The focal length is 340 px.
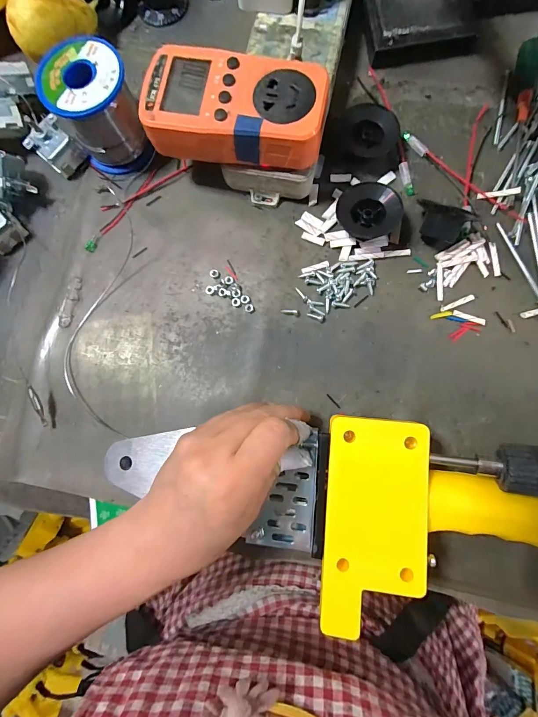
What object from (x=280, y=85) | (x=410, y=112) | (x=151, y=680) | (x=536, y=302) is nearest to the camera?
(x=151, y=680)

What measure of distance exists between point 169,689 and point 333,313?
0.827 feet

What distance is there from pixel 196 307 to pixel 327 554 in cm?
20.3

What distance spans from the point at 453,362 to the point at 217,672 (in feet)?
0.832

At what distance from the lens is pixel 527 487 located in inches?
7.07

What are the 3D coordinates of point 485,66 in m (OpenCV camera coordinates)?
(0.189, -0.256, 0.296)

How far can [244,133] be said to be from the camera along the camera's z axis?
0.229 metres

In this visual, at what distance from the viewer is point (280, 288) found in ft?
0.909

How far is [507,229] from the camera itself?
27.3 centimetres

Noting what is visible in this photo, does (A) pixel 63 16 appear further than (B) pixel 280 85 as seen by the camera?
Yes

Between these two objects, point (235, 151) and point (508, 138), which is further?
point (508, 138)

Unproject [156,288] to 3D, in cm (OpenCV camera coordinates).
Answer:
(-9.5, -5.9, 28.6)

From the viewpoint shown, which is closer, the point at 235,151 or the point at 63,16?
the point at 235,151

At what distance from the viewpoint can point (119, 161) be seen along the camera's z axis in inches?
11.97

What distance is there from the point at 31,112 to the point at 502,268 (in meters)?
0.417

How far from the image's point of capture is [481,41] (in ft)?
0.988

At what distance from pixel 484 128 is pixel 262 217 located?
0.666 feet

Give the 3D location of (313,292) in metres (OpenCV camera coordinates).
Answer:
(0.036, -0.054, 0.275)

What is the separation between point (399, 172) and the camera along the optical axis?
0.285 meters

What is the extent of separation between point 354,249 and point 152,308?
174 millimetres

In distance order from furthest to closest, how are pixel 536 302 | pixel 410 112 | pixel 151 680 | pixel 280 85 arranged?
pixel 410 112 > pixel 536 302 > pixel 280 85 > pixel 151 680

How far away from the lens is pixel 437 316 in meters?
0.267

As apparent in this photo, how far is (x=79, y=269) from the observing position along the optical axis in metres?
0.291
